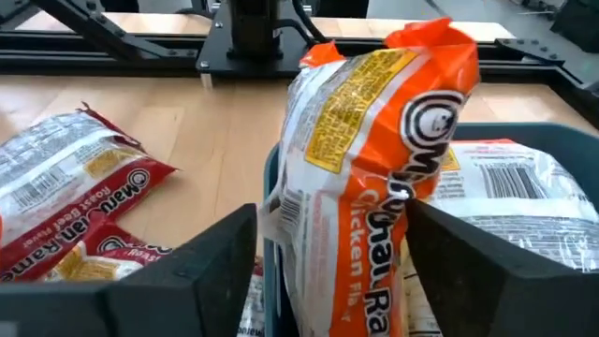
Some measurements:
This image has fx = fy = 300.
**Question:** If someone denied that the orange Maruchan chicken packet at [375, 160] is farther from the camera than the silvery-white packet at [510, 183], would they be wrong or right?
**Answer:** right

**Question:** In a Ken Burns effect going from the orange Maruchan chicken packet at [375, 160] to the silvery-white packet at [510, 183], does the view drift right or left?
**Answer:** right

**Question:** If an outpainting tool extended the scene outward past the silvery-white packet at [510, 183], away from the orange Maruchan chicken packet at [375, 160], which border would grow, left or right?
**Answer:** right

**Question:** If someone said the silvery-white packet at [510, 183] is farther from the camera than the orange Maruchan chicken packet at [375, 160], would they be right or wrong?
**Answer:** right

